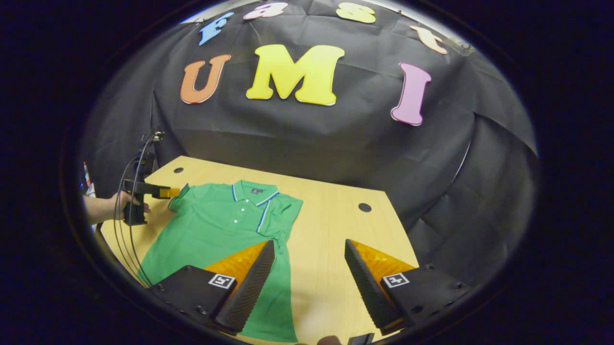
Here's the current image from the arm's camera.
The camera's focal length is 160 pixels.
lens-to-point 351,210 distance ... 52.1 centimetres.
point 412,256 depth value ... 32.2 centimetres.
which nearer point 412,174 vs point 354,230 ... Point 354,230.
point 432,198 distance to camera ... 63.1 centimetres.
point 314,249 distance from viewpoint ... 35.4 centimetres.
